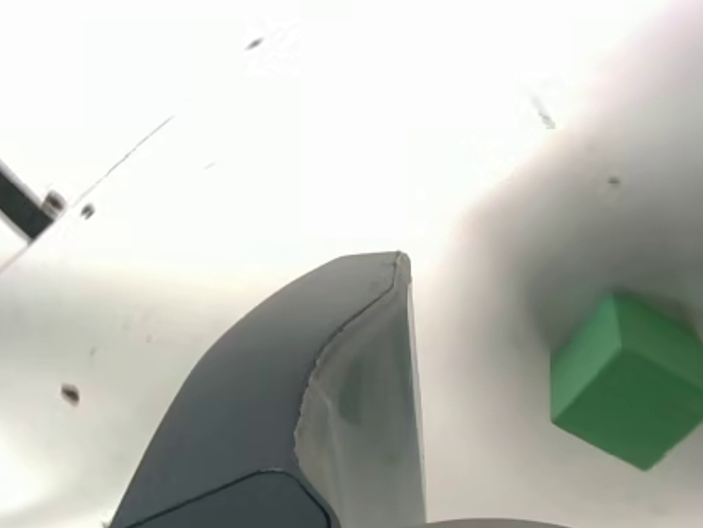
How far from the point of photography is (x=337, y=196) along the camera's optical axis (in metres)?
0.24

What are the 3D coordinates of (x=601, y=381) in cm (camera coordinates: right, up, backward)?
(8.2, -3.8, -20.8)

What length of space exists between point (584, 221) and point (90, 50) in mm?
181

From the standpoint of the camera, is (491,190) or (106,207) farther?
(106,207)

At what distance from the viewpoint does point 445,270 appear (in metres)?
0.25

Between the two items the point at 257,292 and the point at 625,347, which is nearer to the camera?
the point at 625,347

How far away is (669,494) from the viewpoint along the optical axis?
0.27 m

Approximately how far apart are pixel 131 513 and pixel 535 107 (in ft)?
0.59

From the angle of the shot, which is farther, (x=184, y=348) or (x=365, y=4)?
(x=184, y=348)

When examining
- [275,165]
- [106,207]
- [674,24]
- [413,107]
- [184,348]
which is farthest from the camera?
[184,348]

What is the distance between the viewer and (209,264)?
27.3 cm

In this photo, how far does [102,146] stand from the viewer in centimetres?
25.9

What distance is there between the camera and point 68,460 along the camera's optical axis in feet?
1.17

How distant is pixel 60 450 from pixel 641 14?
0.33 metres

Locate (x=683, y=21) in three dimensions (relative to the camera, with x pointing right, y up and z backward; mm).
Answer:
(97, 71, -191)

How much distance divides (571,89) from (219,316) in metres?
0.17

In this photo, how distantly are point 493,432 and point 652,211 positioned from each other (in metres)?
0.12

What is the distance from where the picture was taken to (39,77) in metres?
0.25

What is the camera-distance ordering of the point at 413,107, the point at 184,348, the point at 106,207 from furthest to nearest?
1. the point at 184,348
2. the point at 106,207
3. the point at 413,107

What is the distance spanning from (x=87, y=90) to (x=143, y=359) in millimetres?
120

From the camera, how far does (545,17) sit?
20.1cm

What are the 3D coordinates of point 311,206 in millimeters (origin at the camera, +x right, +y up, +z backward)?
(-14, 21, -249)

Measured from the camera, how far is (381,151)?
9.16 inches
